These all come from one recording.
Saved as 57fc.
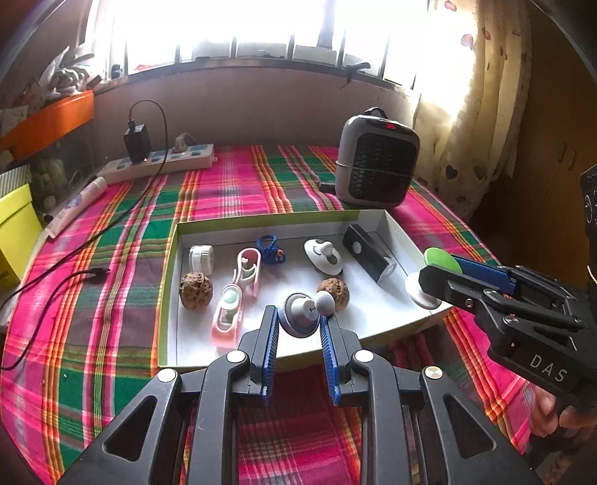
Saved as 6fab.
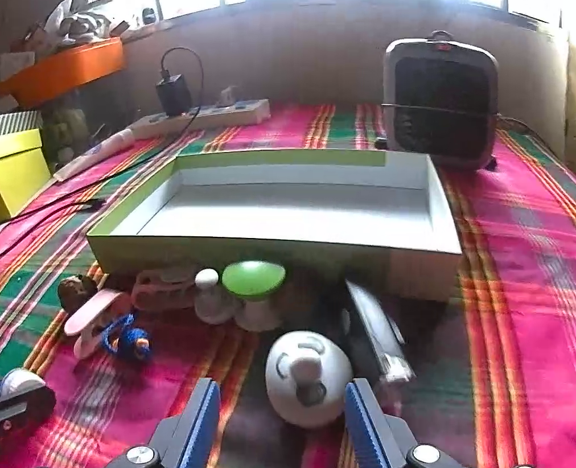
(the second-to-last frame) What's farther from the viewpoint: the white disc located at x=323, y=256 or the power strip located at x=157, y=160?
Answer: the power strip
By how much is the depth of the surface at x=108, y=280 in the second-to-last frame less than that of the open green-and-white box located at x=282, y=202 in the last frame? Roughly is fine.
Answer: 114 millimeters
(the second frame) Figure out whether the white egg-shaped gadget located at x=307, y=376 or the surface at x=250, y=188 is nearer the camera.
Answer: the white egg-shaped gadget located at x=307, y=376
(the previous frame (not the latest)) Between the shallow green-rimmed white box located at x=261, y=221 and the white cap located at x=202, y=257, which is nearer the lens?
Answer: the white cap
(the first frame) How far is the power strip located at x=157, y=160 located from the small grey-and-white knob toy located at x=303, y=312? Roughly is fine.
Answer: 417 millimeters
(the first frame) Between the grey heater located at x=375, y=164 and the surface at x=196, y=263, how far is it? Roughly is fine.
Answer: 252 millimeters
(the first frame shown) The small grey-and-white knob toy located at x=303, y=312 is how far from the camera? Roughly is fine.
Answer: 107 millimeters
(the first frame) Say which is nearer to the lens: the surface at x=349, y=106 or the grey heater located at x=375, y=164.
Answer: the grey heater located at x=375, y=164
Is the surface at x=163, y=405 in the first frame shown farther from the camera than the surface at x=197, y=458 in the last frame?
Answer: no
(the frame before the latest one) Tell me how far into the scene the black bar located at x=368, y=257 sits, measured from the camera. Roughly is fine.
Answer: 230 millimeters
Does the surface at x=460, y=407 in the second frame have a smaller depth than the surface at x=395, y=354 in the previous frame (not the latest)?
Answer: yes
